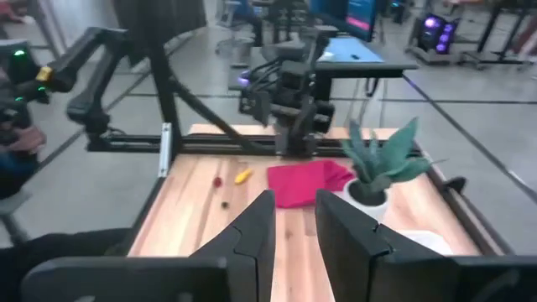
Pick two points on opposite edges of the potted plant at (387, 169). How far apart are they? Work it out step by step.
Real size ≈ 13.3 cm
Edge pixels: (355, 171), (428, 168)
Size in pixels = √((428 − 355)² + (171 − 168)²) = 73 px
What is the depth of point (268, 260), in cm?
7.8
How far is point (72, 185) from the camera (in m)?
1.951
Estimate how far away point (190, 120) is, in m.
2.760
